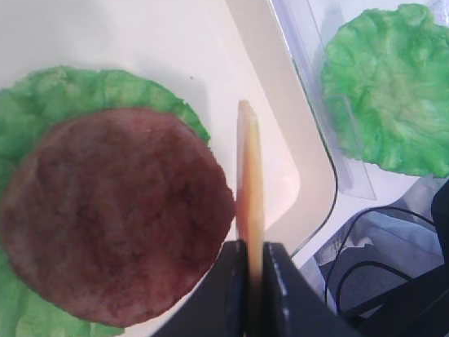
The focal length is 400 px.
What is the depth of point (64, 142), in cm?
14.0
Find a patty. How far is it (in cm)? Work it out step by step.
Position in the image: (116, 209)
Endpoints: (45, 299), (188, 127)
Span in the image = √((188 - 45)² + (299 - 127)²) = 224 px
Physical span ≈ 8.4 cm
Depth = focal length · physical span / span in the image = 400 · 8.4 / 224 = 15.0 cm
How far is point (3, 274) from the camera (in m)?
0.157
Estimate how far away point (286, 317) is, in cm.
7.7
